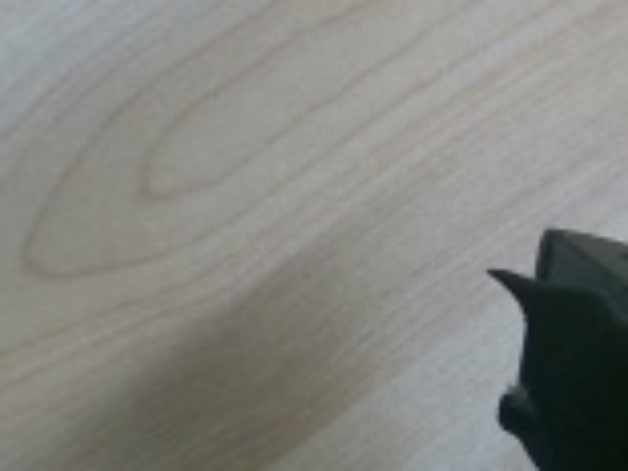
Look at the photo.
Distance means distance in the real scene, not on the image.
The distance of the spot at (283, 159) from the spot at (18, 187) is about 42 mm.
Relative to the camera, the spot at (18, 187) sits at a depth of 134 mm.
The camera depth at the spot at (605, 428) is 93 mm.
From the viewpoint of this photo, the spot at (259, 106) is 142 mm away.
